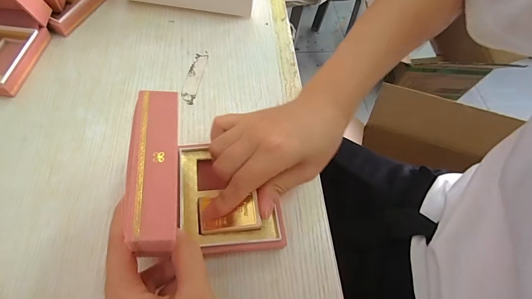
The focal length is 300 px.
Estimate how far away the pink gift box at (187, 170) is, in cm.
21.1
